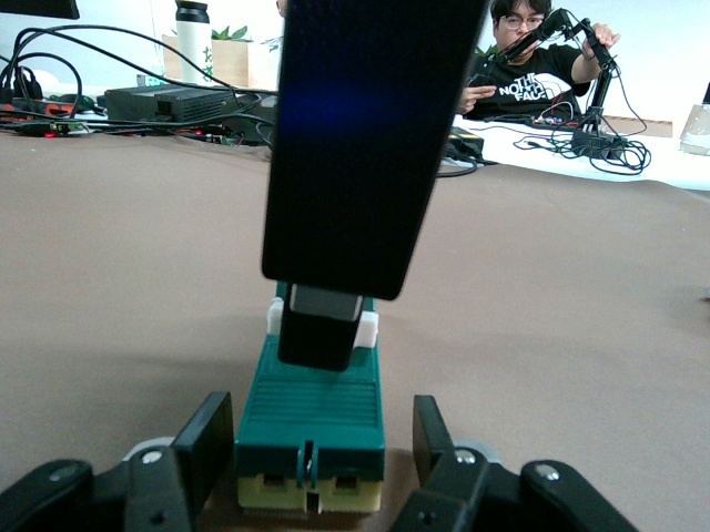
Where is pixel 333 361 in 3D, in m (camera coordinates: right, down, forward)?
(-0.008, 0.028, 0.134)

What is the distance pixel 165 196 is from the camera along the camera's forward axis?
387mm

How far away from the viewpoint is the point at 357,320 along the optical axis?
0.127 meters

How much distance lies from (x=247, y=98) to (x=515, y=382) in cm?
62.8

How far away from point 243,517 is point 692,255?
397 mm

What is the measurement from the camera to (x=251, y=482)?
125 millimetres

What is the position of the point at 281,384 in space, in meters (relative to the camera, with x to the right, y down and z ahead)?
(-0.025, 0.037, 0.140)

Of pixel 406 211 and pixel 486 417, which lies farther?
pixel 486 417

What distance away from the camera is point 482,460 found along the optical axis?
0.363ft

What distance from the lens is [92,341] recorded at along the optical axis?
197 mm

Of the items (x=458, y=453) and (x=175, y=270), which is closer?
(x=458, y=453)

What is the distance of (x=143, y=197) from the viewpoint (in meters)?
0.379

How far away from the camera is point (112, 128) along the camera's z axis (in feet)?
1.969

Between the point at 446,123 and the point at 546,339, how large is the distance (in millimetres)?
175

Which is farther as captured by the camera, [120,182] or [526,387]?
[120,182]

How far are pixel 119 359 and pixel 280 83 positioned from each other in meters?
0.155

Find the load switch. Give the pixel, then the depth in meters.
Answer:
(311, 411), 0.131 meters

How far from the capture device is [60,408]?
161mm
